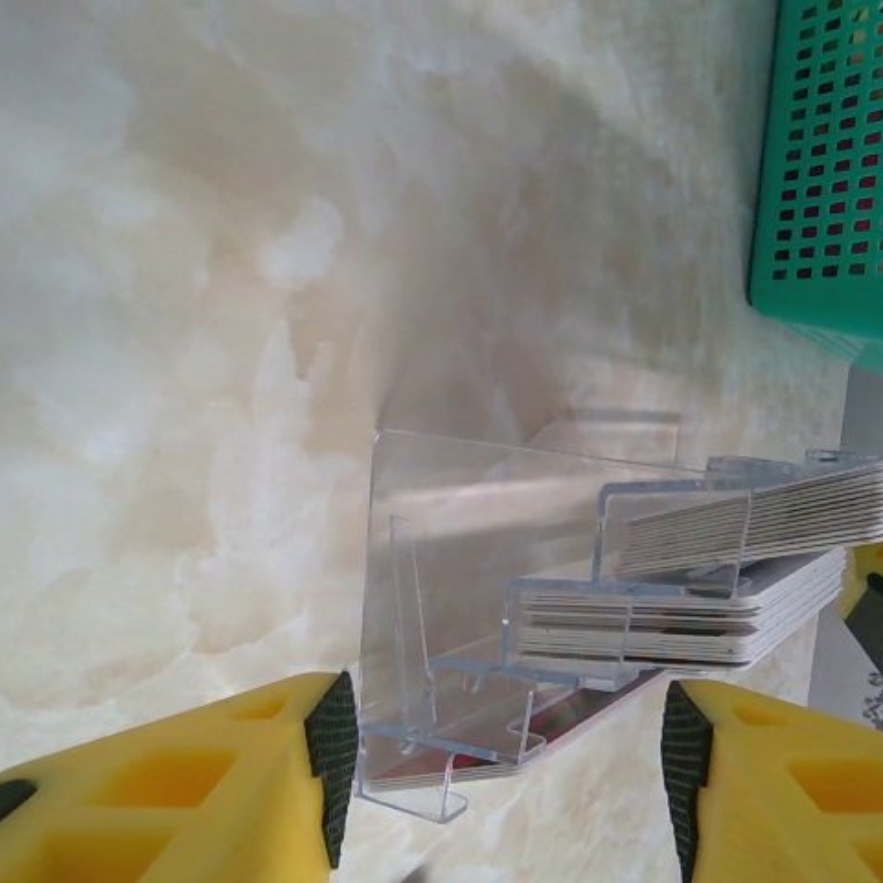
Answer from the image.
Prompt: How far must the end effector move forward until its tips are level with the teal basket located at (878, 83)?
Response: ~32.2 cm

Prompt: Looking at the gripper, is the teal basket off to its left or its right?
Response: right

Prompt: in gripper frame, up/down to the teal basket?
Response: 7.8 cm up

